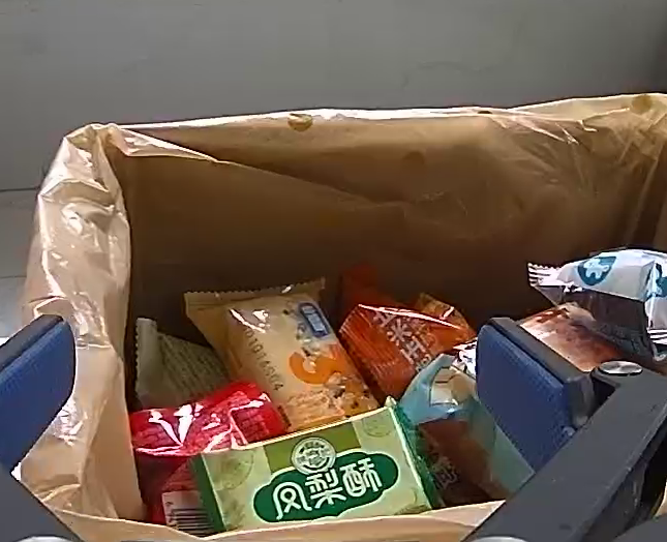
**Please report the distance between the lens and the spot at pixel (237, 151). Give it in centimetres. No need to be exact. Don't use digits.**
thirty-one centimetres

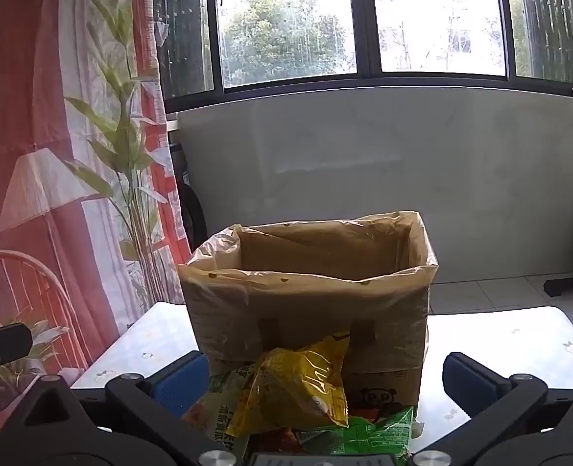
**Please report the distance between the lens and the spot at pixel (392, 405). Give it in centimetres. No need to be exact. Don't use digits.**
forty-two centimetres

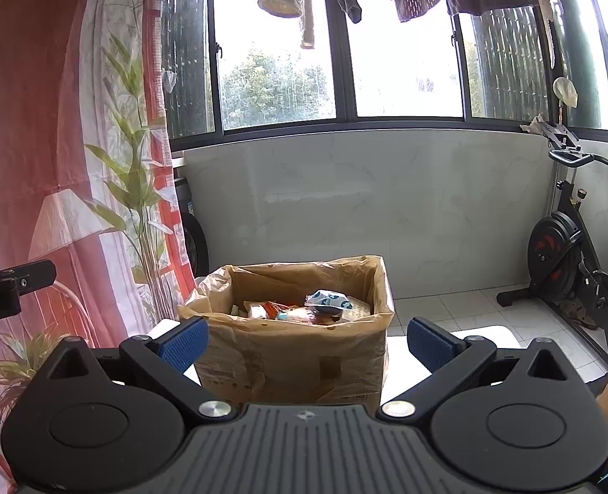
**Please report the distance between the lens and the spot at pixel (210, 134). Give it in centimetres. No need to be exact. Don't use digits.**
one hundred sixty-six centimetres

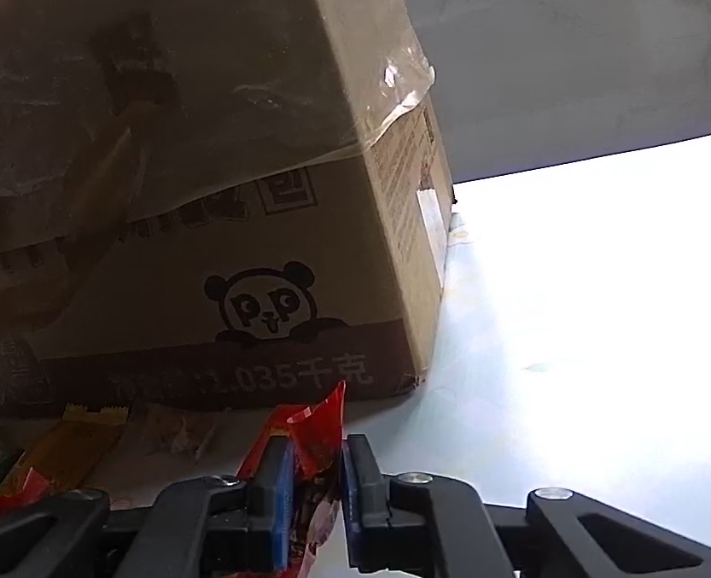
**Please report the distance between the lens and the spot at pixel (423, 353). Give it in centimetres. No need to be exact. Don't use digits.**
twenty-five centimetres

